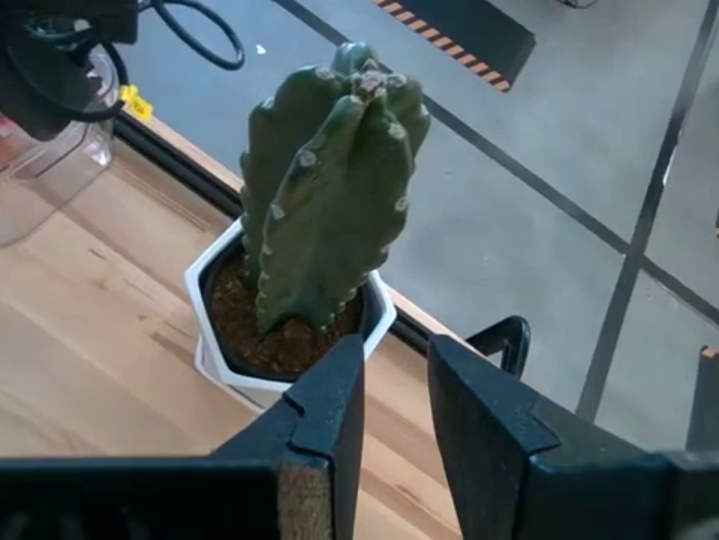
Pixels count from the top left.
For this image, determine the depth of the point at x=286, y=158. Give it in cm. Answer in JSON.
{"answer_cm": 17}
Give me the depth of the point at x=622, y=74. Give it in cm. Answer in JSON.
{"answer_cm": 244}
Hey, which is nearer the camera, the point at x=400, y=360 or the point at x=562, y=287? Answer in JSON.
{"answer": "point at x=400, y=360"}
Which one is deeper in the image, the point at x=56, y=333 or the point at x=181, y=120? Answer in JSON.
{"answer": "point at x=181, y=120"}
Depth reading at the point at x=662, y=216? Give it in cm. Answer in JSON.
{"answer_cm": 209}
